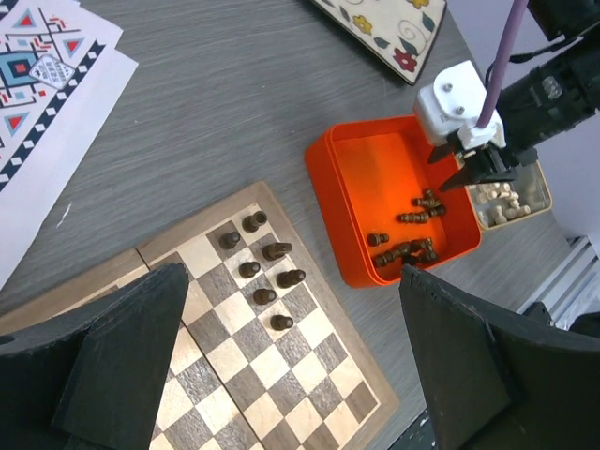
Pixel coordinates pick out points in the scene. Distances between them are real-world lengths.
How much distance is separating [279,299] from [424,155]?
0.991 ft

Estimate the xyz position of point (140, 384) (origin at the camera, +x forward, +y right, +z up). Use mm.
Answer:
(105, -46, -45)

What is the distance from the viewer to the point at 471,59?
645 millimetres

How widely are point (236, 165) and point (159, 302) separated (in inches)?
11.70

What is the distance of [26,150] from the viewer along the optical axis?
31.5 cm

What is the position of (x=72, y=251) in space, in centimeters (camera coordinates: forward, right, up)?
(31.6, -19.8, -2.1)

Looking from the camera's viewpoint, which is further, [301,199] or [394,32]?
[394,32]

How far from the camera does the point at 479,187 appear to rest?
559 millimetres

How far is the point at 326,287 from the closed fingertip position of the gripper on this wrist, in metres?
0.25

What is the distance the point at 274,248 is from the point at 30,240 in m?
0.20

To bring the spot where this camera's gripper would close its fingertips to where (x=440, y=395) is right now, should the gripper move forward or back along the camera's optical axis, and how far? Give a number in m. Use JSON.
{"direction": "back", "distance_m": 0.041}

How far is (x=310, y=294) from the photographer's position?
1.248 ft

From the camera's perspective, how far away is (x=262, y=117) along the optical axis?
1.407 feet

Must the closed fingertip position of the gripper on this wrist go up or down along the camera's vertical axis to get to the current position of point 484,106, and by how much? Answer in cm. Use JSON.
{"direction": "up", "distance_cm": 9.7}

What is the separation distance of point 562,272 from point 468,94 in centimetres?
51.9

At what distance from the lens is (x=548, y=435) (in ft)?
0.22

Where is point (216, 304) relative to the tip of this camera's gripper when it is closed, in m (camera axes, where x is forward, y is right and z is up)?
(0.186, -0.074, -0.052)

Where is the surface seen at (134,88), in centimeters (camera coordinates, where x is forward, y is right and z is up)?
(37.0, -16.9, 14.0)

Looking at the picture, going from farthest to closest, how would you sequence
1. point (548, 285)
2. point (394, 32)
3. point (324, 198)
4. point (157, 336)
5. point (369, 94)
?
point (548, 285) → point (394, 32) → point (369, 94) → point (324, 198) → point (157, 336)

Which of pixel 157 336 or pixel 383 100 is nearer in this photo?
pixel 157 336

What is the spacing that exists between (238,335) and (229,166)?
0.18 m

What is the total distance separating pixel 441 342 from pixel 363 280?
0.29 meters

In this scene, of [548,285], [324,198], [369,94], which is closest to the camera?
[324,198]

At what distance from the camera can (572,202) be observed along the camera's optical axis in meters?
0.67

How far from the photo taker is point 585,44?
267 millimetres

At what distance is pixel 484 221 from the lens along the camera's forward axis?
1.755ft

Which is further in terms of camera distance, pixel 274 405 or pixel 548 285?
pixel 548 285
